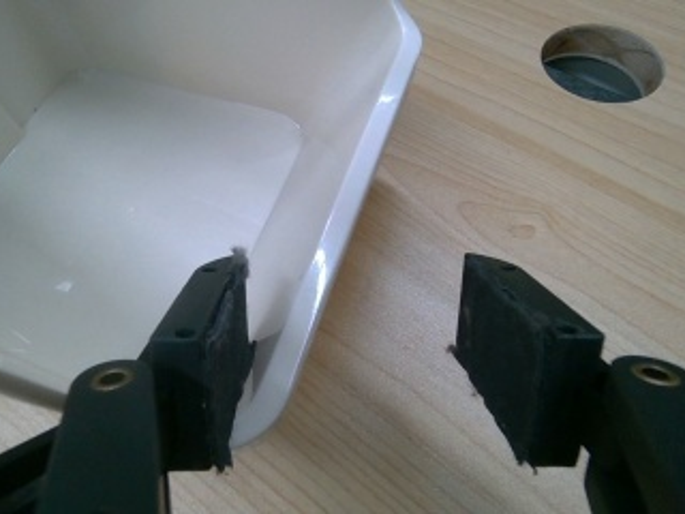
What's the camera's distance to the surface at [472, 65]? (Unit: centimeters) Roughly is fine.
Its depth is about 21 cm.
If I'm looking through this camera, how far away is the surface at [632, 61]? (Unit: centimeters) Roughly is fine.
The depth is 22 cm.
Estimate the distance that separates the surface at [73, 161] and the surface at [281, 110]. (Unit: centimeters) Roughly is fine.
9 cm or so.
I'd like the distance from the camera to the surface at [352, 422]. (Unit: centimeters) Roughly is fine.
I'd say 14 cm.
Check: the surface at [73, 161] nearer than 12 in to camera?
yes
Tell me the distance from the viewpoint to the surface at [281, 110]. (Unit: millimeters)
That's 195 mm.
